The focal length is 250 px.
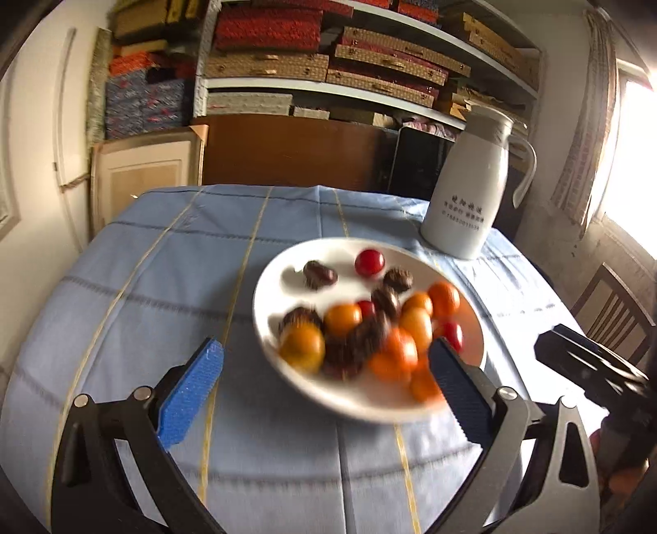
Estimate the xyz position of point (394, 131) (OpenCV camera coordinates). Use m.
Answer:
(0.333, -0.669, 1.050)

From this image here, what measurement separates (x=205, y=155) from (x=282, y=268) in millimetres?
986

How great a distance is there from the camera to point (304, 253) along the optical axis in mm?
314

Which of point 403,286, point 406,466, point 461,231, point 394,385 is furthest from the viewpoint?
point 461,231

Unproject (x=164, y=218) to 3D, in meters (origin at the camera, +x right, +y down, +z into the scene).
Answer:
(-0.295, -0.095, 0.391)

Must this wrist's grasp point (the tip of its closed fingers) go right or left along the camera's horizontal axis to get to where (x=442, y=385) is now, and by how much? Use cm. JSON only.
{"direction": "right", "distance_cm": 5.0}

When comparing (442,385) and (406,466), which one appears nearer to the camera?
(442,385)

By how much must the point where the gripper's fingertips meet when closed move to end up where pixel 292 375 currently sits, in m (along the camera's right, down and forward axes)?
(-0.023, 0.042, 0.044)

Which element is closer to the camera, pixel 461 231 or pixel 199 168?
pixel 461 231

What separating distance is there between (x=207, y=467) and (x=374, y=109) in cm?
136.7

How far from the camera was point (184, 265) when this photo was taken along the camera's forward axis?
305 mm

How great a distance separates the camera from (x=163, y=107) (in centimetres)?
84.7

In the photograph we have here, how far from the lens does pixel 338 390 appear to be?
192 mm

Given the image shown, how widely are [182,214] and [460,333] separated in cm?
47.8

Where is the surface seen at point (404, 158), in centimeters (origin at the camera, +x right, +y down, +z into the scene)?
(36.3, -51.1, 103.3)

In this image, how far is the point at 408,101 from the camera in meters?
0.959

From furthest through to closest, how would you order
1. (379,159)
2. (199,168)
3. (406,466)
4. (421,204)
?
(379,159), (199,168), (421,204), (406,466)

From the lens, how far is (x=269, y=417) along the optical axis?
7.01 inches

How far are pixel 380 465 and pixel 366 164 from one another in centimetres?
116.8

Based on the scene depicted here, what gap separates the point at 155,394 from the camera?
0.206ft

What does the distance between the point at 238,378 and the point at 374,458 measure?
0.135 m

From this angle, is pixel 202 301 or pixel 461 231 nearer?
pixel 202 301

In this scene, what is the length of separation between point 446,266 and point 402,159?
81.1 cm

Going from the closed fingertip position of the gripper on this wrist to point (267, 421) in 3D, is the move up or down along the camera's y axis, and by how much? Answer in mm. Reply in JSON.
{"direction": "down", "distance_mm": 87}

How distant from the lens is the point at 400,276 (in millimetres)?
311

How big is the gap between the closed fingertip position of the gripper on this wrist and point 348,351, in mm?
84

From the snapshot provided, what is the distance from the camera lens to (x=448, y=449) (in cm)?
16.3
